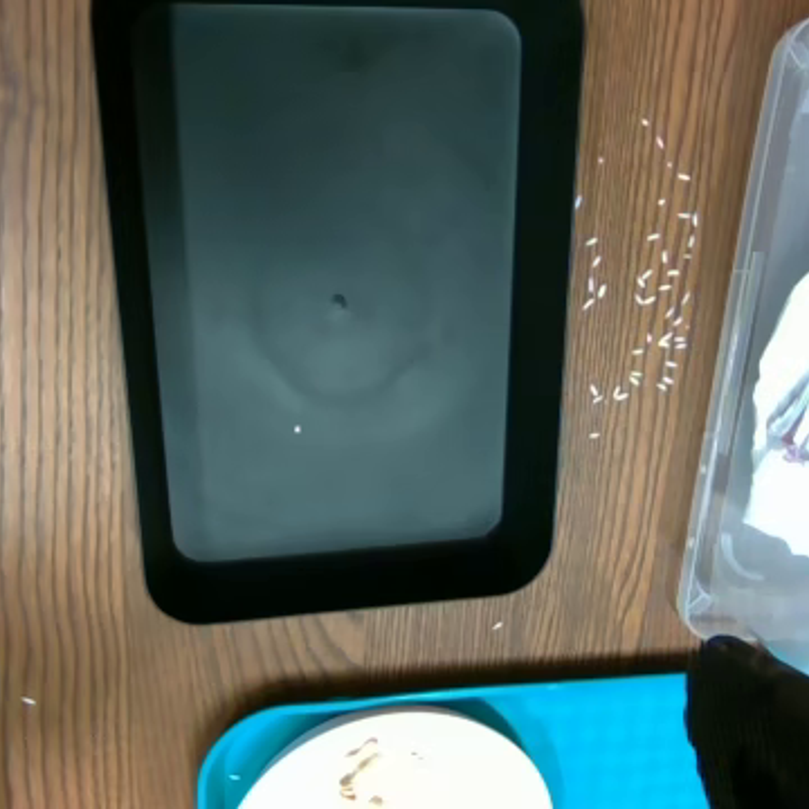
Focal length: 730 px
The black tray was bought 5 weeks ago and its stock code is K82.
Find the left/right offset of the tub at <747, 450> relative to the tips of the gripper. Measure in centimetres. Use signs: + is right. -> 20.7
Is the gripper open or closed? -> It can't be told from this photo, because no pair of fingers or jaws is clearly in view.
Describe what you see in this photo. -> A black rectangular tray sits on a wood-grain surface, with small white grains scattered mostly to its right. A clear plastic container with something white inside is at the right edge. At the bottom, a round white item with brown marks rests on a bright blue tray, and a dark shape fills the lower right corner.
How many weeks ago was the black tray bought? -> 5 weeks ago
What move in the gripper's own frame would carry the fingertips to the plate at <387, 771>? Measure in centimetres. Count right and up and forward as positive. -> (2.3, -28.0, 19.6)
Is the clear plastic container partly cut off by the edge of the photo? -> Yes, its right side runs out of the photo.
